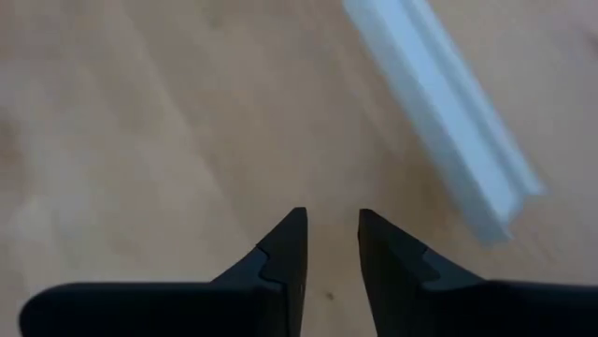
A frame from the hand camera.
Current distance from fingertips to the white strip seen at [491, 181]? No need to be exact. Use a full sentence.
Distance from the claw tips to the white strip seen at [491, 181] is estimated at 3 in.
